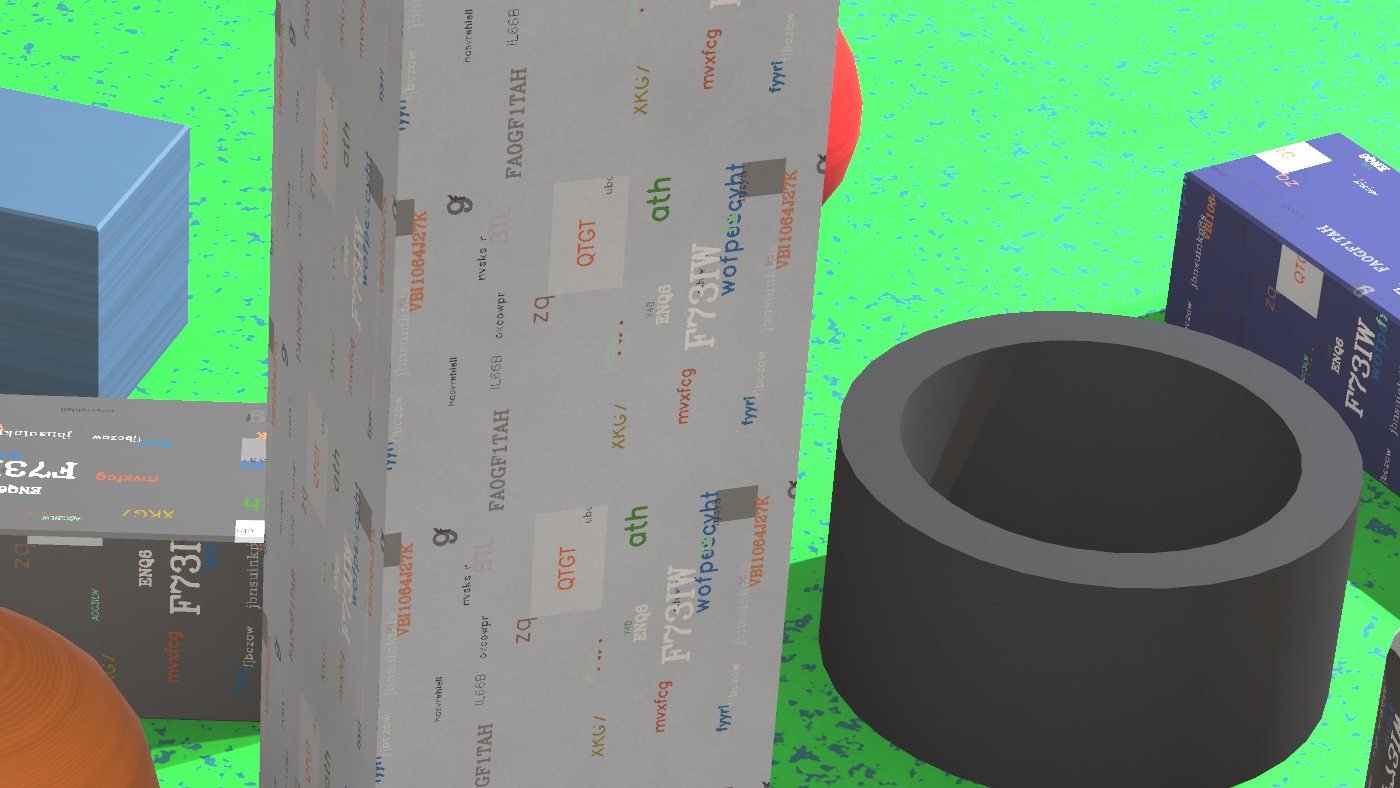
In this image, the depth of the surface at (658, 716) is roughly 78.0 cm.
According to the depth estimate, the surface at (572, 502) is 75.2 cm from the camera.
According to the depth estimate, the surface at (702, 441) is 75.4 cm from the camera.
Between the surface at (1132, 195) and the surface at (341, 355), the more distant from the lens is the surface at (1132, 195).
